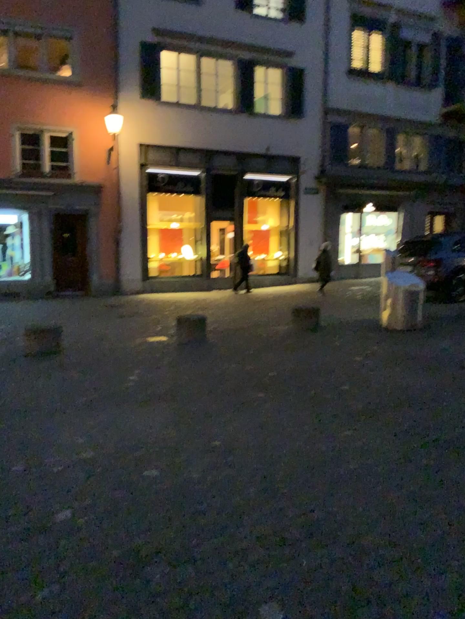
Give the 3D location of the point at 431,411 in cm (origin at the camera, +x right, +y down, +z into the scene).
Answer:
(162, 88, 416)

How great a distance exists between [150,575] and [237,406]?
2434 millimetres

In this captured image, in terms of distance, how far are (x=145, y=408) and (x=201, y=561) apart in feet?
7.78

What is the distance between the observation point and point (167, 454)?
3398 millimetres

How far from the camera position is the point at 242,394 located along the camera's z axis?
4.85 meters

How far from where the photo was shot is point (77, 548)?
230 centimetres

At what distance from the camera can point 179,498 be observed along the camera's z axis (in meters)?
2.77

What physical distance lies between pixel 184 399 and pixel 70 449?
1380 mm

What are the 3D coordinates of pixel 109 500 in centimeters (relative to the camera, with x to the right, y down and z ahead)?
(-66, 107, 276)

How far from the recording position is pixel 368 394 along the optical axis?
476 cm

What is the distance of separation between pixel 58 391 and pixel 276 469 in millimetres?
2700

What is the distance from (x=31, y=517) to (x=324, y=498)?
4.97 feet

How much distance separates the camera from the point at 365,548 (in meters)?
2.25

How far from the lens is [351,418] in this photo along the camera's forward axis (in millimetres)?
4094

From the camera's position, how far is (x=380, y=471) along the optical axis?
10.0 ft

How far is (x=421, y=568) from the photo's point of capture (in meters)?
2.11

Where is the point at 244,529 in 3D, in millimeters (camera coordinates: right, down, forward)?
(62, 1073, 2422)
